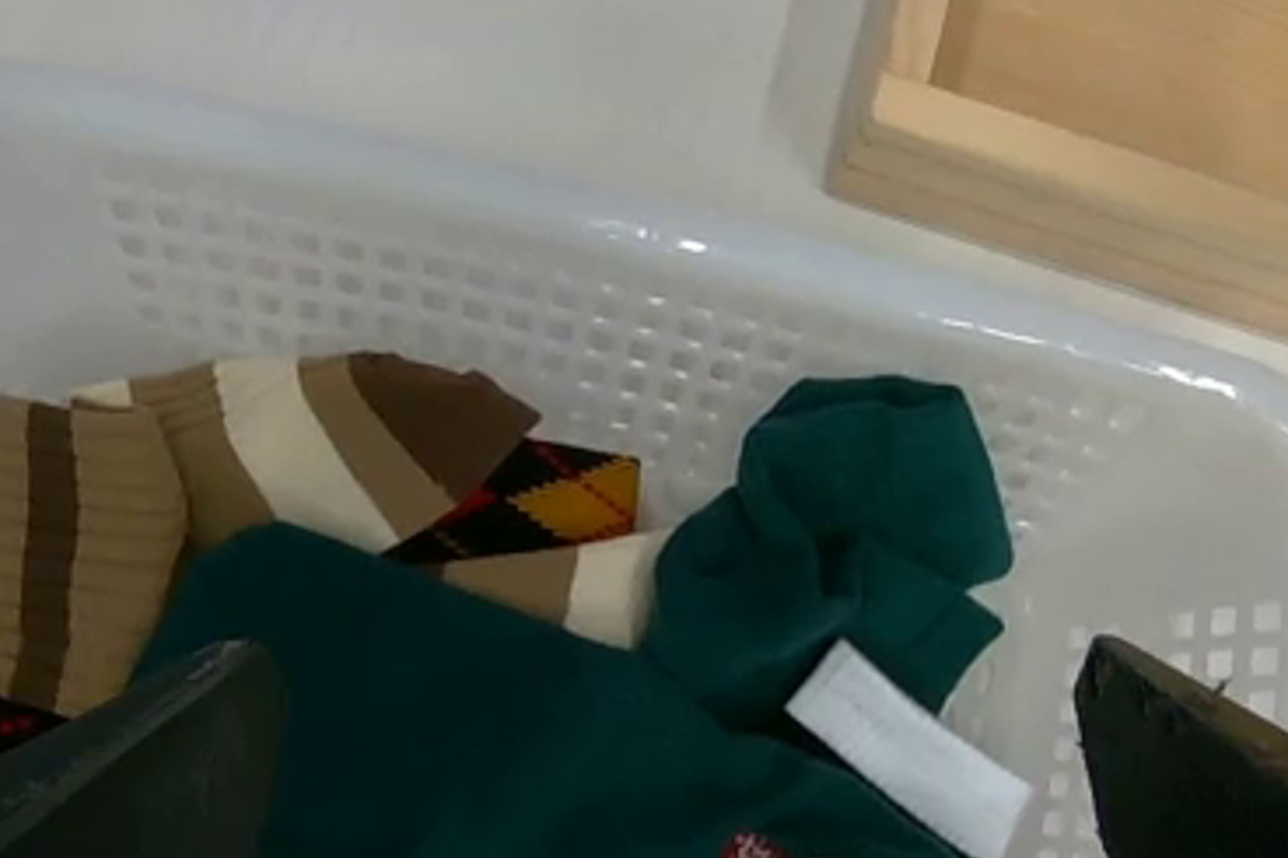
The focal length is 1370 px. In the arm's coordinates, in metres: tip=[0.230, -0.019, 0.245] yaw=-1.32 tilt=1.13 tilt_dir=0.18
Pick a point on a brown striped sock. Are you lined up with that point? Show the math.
Brown striped sock: pixel (222, 464)
Going straight down, the gripper lands at: (562, 768)
Error right in the picture ≈ -0.085 m
Error up in the picture ≈ 0.074 m
Picture right, in the arm's axes = (cos(yaw), sin(yaw)) = (cos(-1.32), sin(-1.32)) = (0.248, -0.969)
Picture up, in the arm's axes = (-sin(yaw), cos(yaw)) = (0.969, 0.248)
Move = error right · picture right + error up · picture up = -0.085 · (0.248, -0.969) + 0.074 · (0.969, 0.248) = (0.051, 0.101) m
Target = tip + move = (0.230, -0.019) + (0.051, 0.101) = (0.281, 0.082) m
Distance to move = √(0.051² + 0.101²) = 0.113 m
Lined up (within 0.02 m)? 0.113 ≥ 0.02, so no
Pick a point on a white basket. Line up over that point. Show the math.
White basket: pixel (572, 271)
Going straight down, the gripper lands at: (562, 768)
Error right in the picture ≈ -0.001 m
Error up in the picture ≈ 0.109 m
Picture right, in the arm's axes = (cos(yaw), sin(yaw)) = (cos(-1.32), sin(-1.32)) = (0.248, -0.969)
Picture up, in the arm's axes = (-sin(yaw), cos(yaw)) = (0.969, 0.248)
Move = error right · picture right + error up · picture up = -0.001 · (0.248, -0.969) + 0.109 · (0.969, 0.248) = (0.105, 0.028) m
Target = tip + move = (0.230, -0.019) + (0.105, 0.028) = (0.335, 0.009) m
Distance to move = √(0.105² + 0.028²) = 0.109 m
Lined up before the move (within 0.02 m)? 0.109 ≥ 0.02, so no
